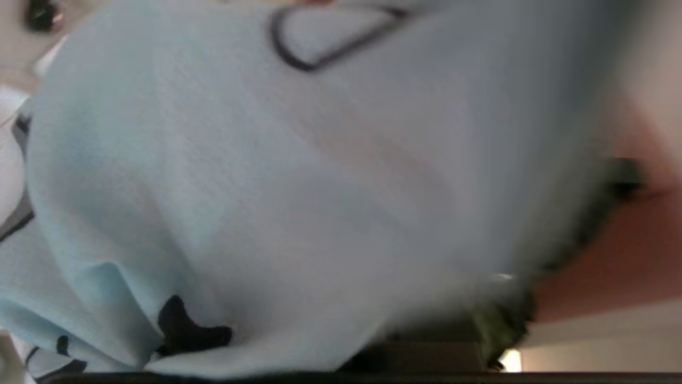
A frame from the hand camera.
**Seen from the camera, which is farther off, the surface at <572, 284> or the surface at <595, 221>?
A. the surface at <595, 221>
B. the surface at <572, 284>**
B

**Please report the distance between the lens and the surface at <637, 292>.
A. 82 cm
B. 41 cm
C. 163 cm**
A

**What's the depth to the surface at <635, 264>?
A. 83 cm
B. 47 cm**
A

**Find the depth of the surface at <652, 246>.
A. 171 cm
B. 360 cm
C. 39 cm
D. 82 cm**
D

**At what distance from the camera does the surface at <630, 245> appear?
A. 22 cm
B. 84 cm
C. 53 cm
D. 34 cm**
B

